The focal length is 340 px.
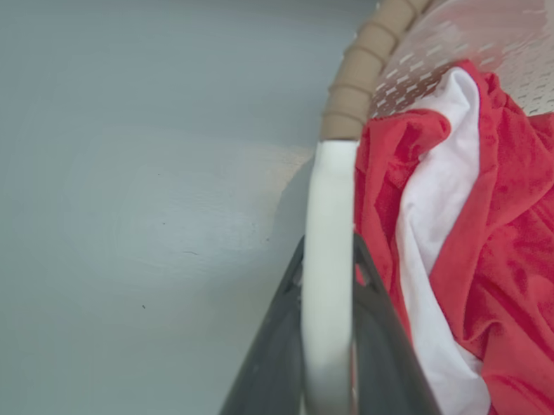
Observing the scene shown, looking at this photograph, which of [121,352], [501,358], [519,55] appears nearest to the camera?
[501,358]

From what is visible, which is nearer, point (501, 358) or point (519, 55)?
point (501, 358)

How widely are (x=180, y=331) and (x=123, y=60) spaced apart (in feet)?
0.617

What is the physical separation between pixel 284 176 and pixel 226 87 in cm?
7.4

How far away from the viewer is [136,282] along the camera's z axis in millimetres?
243

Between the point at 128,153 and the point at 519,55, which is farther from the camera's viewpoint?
the point at 128,153

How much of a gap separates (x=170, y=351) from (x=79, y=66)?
7.88 inches

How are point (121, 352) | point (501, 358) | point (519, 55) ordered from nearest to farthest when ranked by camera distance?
point (501, 358)
point (519, 55)
point (121, 352)

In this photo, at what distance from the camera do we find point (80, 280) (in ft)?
0.791

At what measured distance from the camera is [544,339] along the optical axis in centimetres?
12.5

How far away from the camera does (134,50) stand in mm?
250

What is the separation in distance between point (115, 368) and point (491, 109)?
0.907ft

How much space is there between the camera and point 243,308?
0.245m

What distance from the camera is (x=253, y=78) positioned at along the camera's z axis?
0.255 meters

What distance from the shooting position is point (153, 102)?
250 mm

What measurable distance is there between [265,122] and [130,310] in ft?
0.525

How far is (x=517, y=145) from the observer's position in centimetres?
15.4

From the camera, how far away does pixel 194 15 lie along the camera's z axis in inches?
9.99

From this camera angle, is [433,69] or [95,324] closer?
[433,69]

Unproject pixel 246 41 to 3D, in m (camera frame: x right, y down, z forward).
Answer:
(-0.020, -0.117, 0.256)

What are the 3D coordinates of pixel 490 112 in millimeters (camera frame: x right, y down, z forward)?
(101, -46, 152)

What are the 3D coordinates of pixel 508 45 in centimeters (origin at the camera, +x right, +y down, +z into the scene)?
(10.7, -7.6, 14.8)
